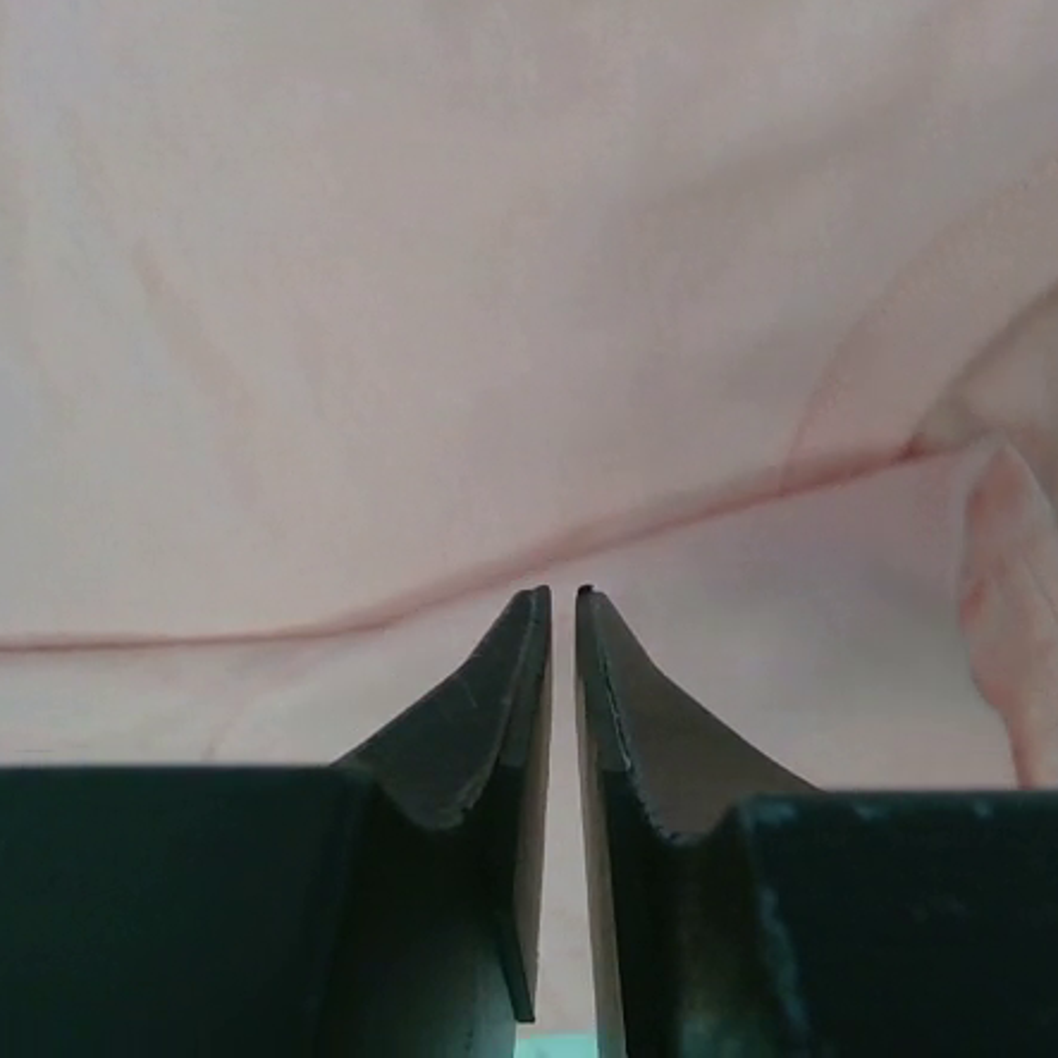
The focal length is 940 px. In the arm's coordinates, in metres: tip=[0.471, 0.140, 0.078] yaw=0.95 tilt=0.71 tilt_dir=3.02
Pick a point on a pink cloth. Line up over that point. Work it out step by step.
Pink cloth: pixel (280, 287)
Going straight down, the gripper lands at: (669, 511)
Gap right in the image ~ -0.096 m
Gap up in the image ~ 0.046 m
Image right, in the arm's axes = (cos(yaw), sin(yaw)) = (cos(0.95), sin(0.95)) = (0.582, 0.813)
Image up, in the arm's axes = (-sin(yaw), cos(yaw)) = (-0.813, 0.582)
Move = gap right * image right + gap up * image up = -0.096 * (0.582, 0.813) + 0.046 * (-0.813, 0.582) = (-0.093, -0.051) m
New position = tip + move = (0.471, 0.140) + (-0.093, -0.051) = (0.378, 0.089) m
Length of the move = sqrt((-0.093)**2 + (-0.051)**2) = 0.106 m
Already lined up (within 0.02 m)? 0.106 >= 0.02, so no
